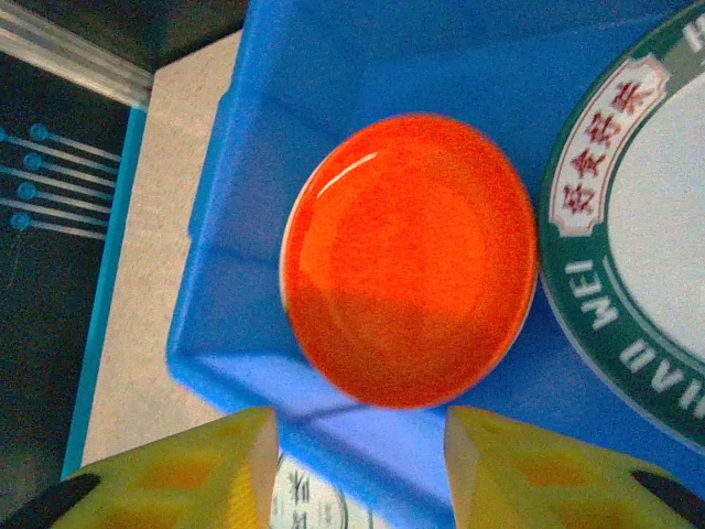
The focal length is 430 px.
<question>How much up or down, in end-effector terms, separates the jaws' aim from the green-rimmed plate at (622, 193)?</question>
<answer>For the arm to point straight at the green-rimmed plate, its up/down shift in the gripper's own frame is 2.2 cm up.</answer>
<question>How far left or right of the fingertips is the green-rimmed plate?</question>
<answer>To be in line with the green-rimmed plate, the fingertips should slide 11.0 cm right.</answer>
<question>How far is the green-rimmed plate beyond where the jaws currently end, along the gripper axis?</question>
<answer>Along the tool axis, the green-rimmed plate sits beyond the tool tip by 10.6 cm.</answer>
